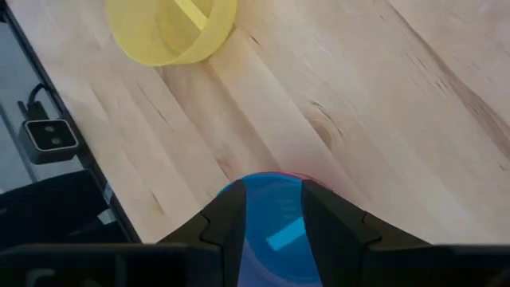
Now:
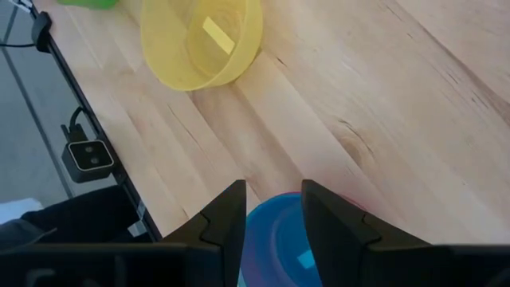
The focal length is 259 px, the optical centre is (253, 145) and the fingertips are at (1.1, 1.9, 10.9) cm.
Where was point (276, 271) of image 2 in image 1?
[246, 252]
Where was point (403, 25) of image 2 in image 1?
[376, 7]
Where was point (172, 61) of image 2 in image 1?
[141, 36]
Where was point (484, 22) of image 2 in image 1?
[453, 7]
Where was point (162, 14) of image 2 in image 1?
out of view
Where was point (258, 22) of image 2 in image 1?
out of view
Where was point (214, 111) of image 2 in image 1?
[186, 90]
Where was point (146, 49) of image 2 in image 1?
[112, 22]
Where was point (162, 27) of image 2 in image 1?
out of view
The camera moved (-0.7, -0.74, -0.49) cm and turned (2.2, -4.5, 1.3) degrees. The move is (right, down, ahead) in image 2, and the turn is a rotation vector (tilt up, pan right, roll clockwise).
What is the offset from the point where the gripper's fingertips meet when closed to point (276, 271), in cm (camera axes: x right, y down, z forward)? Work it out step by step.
Same point in image 1: (246, 252)
Lens distortion: small
Corrected for the turn = (246, 252) rotated by (-2.2, 4.5, -1.3) degrees = (269, 264)
Parallax in x = 269 - 276 = -7 px, too small to triangulate
Depth ≈ 22.5 cm
Right of the camera = (x - centre x) * depth / focal length = (276 - 253) * 22.5 / 259 = 2.0 cm
Down from the camera = (y - centre y) * depth / focal length = (271 - 145) * 22.5 / 259 = 10.9 cm
Offset = (right, down, depth) - fingertips = (2.0, 10.9, 22.5) - (1.1, 1.9, 10.9) = (0.9, 9.0, 11.6) cm
If I closed now, would that point be between the fingertips? no
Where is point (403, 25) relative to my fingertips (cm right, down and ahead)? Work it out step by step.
Same point in image 1: (376, 7)
Lens distortion: small
Corrected for the turn = (376, 7) rotated by (-2.2, 4.5, -1.3) degrees = (396, 11)
Parallax in y = 11 - 25 = -14 px
Pixels from centre = 11 - 145 = -134 px
Depth = (focal length * move down - pixels from centre * move ahead) / parallax = (259 * (-0.74) - (-134) * (-0.49)) / (-14) = (-191.66 - 65.66) / (-14) = -257.32 / (-14) = 18.4 cm
Right of the camera ≈ 10.8 cm
Down from the camera ≈ -8.6 cm
Offset = (right, down, depth) - fingertips = (10.8, -8.6, 18.4) - (1.1, 1.9, 10.9) = (9.7, -10.5, 7.5) cm
If I closed now, would that point be between the fingertips? no
